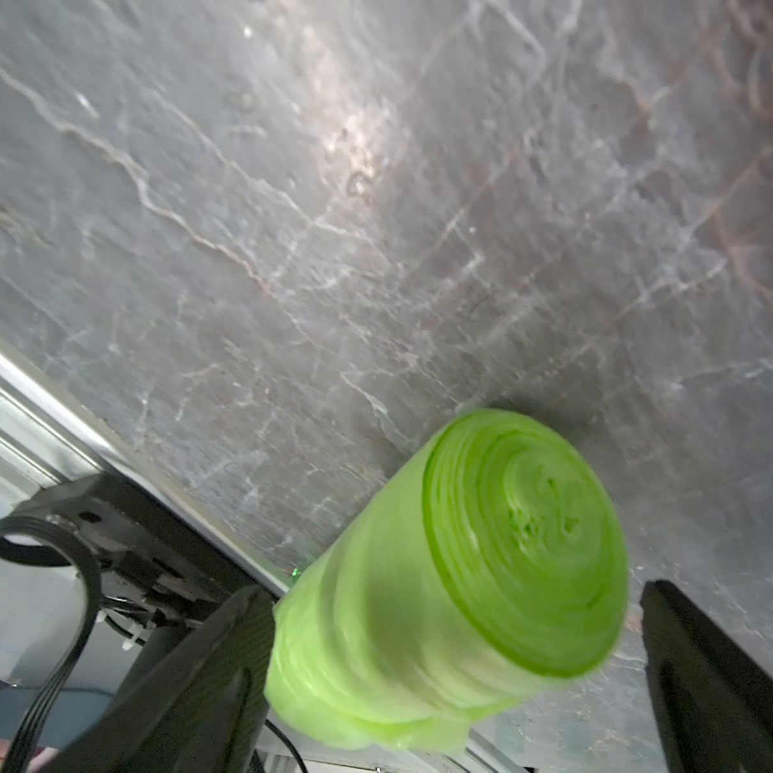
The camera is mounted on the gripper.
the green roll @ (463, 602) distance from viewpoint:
0.069 m
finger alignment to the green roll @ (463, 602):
0.001 m right; 0.027 m up
